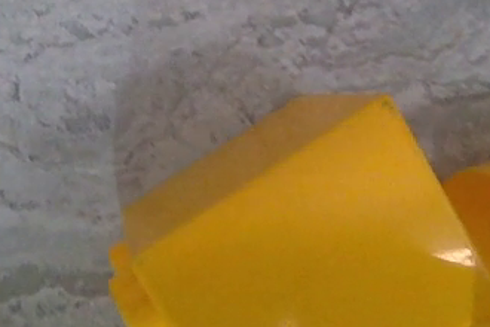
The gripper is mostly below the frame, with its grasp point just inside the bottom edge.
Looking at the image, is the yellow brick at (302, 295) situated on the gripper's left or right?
right

